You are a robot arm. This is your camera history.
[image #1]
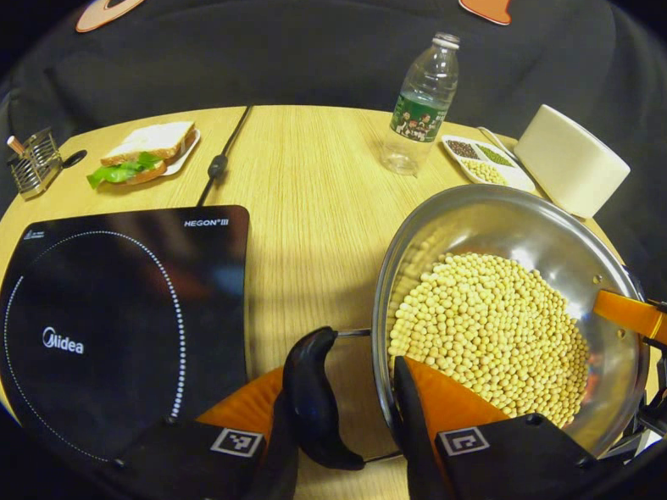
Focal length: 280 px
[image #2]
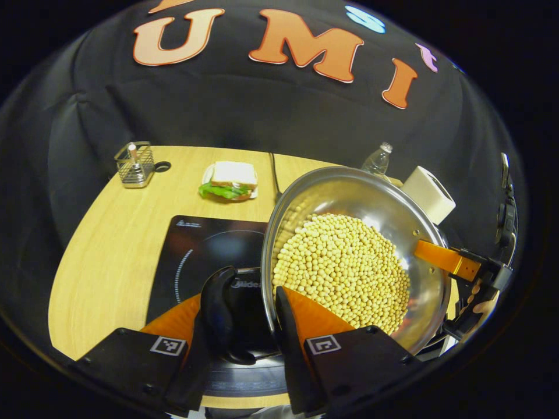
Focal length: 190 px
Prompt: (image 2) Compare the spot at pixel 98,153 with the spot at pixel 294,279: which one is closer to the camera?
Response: The spot at pixel 294,279 is closest.

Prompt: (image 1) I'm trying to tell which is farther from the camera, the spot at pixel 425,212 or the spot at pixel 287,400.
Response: It would be the spot at pixel 425,212.

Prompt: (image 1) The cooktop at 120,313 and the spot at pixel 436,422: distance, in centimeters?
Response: Roughly 17.3 centimetres in a straight line.

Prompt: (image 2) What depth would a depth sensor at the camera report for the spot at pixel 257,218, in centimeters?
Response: Depth: 38.5 centimetres.

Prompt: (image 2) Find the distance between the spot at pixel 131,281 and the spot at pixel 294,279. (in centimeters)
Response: Approximately 24.7 centimetres.

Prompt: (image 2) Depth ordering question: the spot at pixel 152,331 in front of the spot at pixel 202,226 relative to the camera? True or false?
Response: True

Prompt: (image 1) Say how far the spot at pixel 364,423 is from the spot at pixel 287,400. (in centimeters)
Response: Roughly 8.3 centimetres.

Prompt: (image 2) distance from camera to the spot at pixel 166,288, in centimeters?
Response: Depth: 18.3 centimetres.

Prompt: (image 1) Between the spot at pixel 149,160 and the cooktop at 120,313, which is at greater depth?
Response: The spot at pixel 149,160 is deeper.

